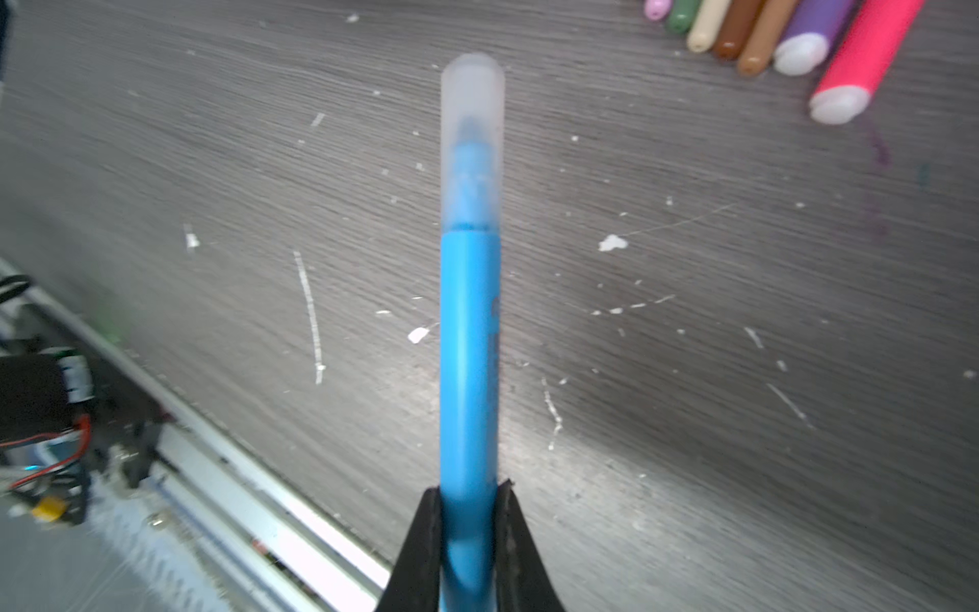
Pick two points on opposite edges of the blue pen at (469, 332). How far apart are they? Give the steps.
True span: about 1.4 cm
Edge pixels: (440, 332), (498, 333)
Apparent span = sqrt((498 - 440)^2 + (333 - 332)^2) = 58 px
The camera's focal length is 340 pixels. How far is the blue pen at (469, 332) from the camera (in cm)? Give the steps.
Distance = focal length * true span / apparent span = 340 * 1.4 / 58 = 8.2 cm
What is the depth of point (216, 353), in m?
0.238
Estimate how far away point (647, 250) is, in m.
0.150
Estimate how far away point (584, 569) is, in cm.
15.7
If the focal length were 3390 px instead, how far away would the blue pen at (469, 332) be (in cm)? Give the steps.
Distance = focal length * true span / apparent span = 3390 * 1.4 / 58 = 81.8 cm
